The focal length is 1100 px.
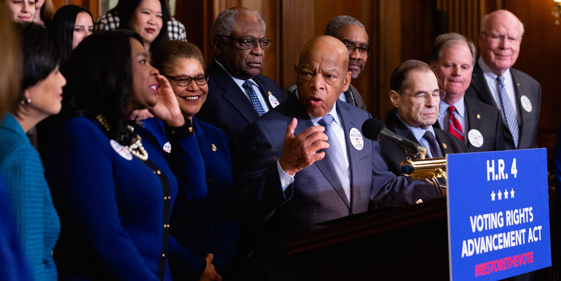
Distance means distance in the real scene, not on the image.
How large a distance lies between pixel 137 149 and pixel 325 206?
1135mm

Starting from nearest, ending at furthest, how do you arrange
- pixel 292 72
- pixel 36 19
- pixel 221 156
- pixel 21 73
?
1. pixel 21 73
2. pixel 221 156
3. pixel 36 19
4. pixel 292 72

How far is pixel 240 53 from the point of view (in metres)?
6.44

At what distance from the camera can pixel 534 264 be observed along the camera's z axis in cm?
362

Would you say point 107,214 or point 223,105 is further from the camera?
point 223,105

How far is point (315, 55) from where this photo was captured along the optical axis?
16.5ft

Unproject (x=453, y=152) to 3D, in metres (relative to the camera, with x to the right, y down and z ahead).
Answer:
(0.97, 0.07, 6.19)

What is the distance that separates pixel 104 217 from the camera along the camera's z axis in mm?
3242

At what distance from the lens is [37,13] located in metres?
6.50

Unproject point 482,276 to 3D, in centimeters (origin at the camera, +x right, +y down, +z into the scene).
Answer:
(59, 40, 323)

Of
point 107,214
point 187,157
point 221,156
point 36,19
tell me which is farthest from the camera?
point 36,19

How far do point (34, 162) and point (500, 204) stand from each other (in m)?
1.42

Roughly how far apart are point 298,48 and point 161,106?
18.8ft

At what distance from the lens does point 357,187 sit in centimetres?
477

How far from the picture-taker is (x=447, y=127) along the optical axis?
7293mm

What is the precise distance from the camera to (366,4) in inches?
432

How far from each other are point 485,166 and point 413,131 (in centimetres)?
277

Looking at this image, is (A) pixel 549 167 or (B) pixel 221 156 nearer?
(B) pixel 221 156

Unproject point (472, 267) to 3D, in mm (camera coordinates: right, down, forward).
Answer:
(552, 363, 3168)

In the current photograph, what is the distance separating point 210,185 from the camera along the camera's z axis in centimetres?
509

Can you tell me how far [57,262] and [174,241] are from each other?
1080 mm

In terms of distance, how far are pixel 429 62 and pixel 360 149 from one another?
338 centimetres

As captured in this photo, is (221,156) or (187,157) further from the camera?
(221,156)
